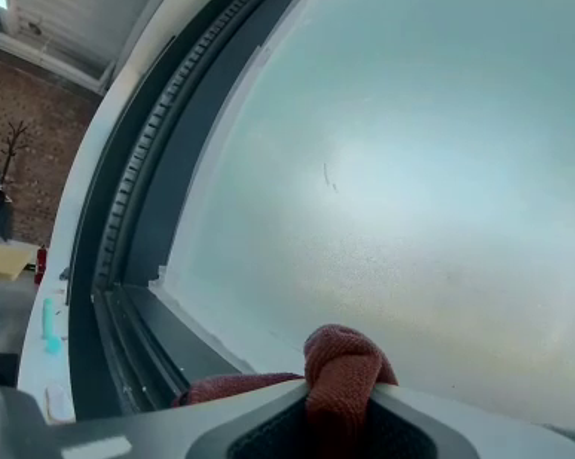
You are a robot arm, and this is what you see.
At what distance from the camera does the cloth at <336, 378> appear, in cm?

About 7.5 cm.

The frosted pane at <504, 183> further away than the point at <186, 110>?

No.

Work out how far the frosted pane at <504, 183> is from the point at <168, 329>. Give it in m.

About 0.274 m.

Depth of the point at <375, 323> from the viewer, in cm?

About 10.7 cm.

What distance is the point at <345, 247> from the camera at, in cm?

About 13.4 cm.

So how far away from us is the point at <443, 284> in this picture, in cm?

About 9.1 cm.

